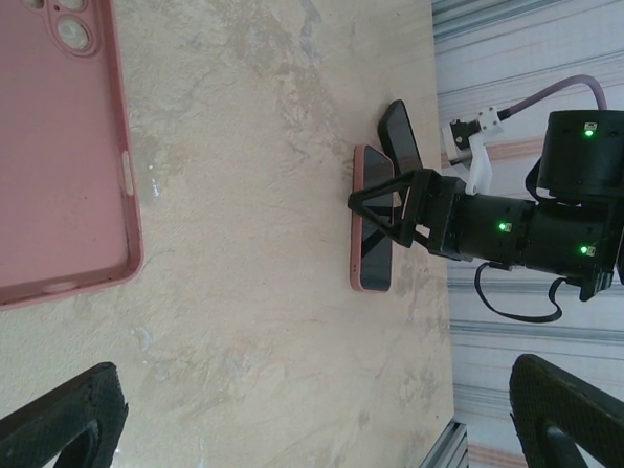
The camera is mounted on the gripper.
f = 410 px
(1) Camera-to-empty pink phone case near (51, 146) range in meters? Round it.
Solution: 0.18 m.
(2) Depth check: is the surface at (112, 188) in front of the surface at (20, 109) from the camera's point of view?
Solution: No.
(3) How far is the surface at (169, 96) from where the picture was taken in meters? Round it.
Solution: 0.23 m.
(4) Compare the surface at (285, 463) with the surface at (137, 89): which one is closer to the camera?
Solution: The surface at (137, 89).
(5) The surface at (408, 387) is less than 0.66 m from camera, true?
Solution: Yes.
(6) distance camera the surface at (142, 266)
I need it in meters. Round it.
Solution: 0.21 m.
